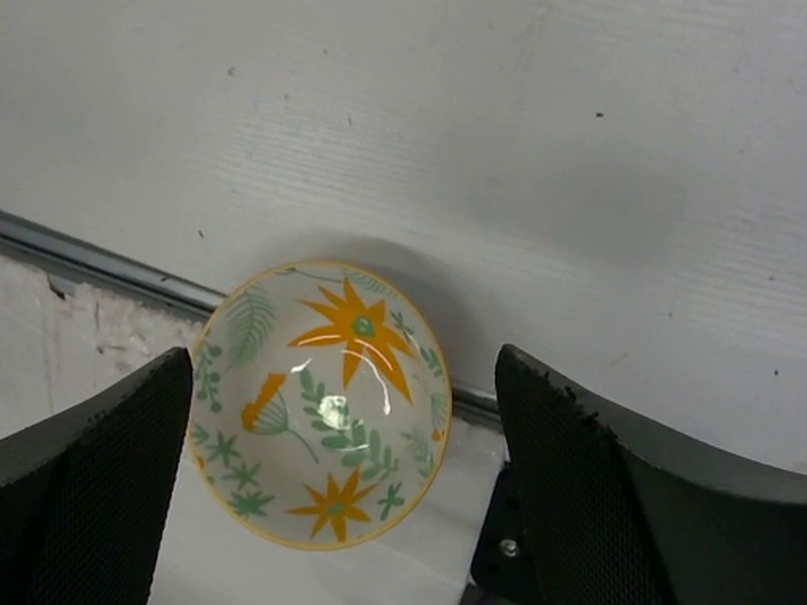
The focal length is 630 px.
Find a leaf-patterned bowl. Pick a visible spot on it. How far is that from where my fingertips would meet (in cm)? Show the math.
Where the fingertips would meet: at (344, 346), depth ≈ 14.9 cm
Leaf-patterned bowl: at (322, 421), depth ≈ 30.2 cm
Forward = object depth - fingertip depth = 30.2 - 14.9 = 15.3 cm
Right of the fingertips ≈ -1.2 cm
Down from the fingertips ≈ 5.4 cm
Distance = √(forward² + right² + down²) = √(15.3² + (-1.2)² + 5.4²) = 16.3 cm
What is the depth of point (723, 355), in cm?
25.0
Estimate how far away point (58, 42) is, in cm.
33.3
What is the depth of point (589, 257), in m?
0.259
